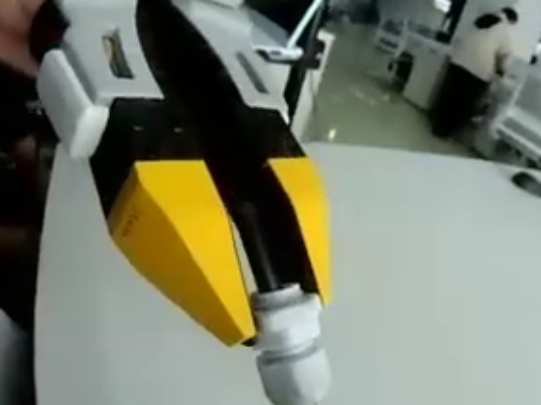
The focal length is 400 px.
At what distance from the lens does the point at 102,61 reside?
0.097 metres

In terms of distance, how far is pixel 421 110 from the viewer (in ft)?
12.265

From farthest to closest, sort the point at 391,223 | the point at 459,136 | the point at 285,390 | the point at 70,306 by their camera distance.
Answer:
the point at 459,136
the point at 391,223
the point at 70,306
the point at 285,390

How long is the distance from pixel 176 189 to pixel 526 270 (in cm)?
58.5

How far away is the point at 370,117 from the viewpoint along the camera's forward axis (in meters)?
3.193

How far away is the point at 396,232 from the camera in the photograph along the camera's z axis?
0.496 m

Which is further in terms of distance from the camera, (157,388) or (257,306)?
(157,388)

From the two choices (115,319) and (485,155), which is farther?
(485,155)

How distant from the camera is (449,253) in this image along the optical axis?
19.08 inches

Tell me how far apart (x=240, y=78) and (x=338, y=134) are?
2.700 m

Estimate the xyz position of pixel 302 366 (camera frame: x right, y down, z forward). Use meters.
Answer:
(0.008, 0.040, 0.092)

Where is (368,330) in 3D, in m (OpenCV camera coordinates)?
(0.090, 0.117, 0.344)

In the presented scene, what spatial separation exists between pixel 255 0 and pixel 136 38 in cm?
66.7

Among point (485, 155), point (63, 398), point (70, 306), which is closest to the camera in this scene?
point (63, 398)

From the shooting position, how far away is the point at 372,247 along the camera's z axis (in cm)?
45.6

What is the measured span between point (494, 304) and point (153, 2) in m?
0.468

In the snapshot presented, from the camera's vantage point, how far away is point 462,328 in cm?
37.1

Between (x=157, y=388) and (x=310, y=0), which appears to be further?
(x=310, y=0)

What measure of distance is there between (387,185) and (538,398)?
38.2 centimetres

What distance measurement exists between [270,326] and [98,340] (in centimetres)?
23.6

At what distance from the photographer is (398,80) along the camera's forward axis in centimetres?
419.0

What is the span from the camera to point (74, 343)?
0.870ft

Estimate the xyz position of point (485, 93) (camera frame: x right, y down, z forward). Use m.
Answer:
(1.857, -1.019, 3.070)
